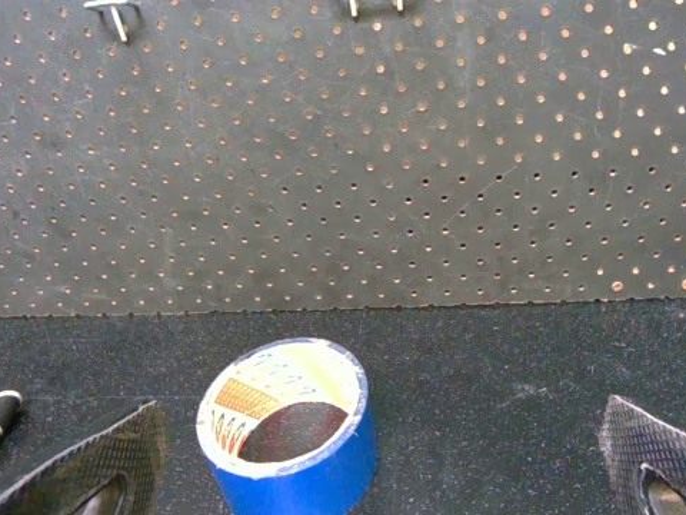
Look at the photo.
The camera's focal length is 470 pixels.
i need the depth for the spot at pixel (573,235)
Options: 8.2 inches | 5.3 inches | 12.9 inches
12.9 inches
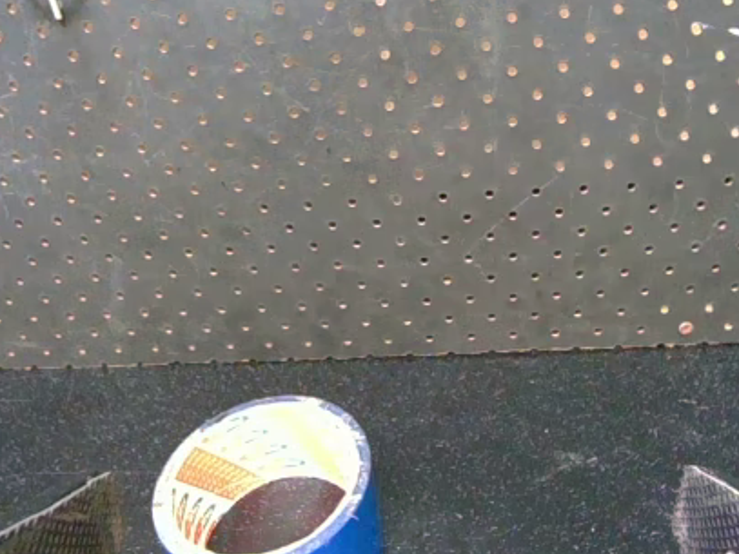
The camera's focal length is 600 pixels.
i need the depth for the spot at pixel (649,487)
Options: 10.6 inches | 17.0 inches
10.6 inches
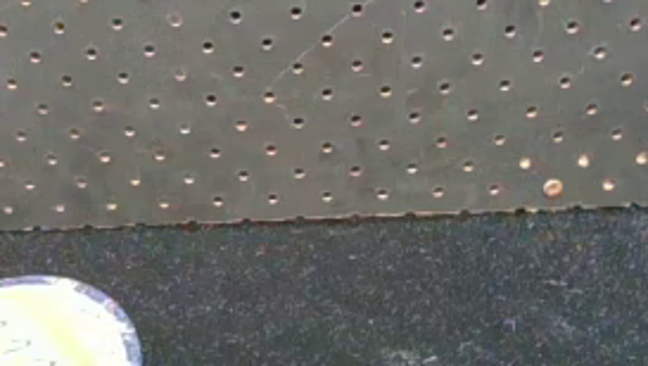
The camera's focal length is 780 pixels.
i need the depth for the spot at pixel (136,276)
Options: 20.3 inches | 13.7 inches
13.7 inches
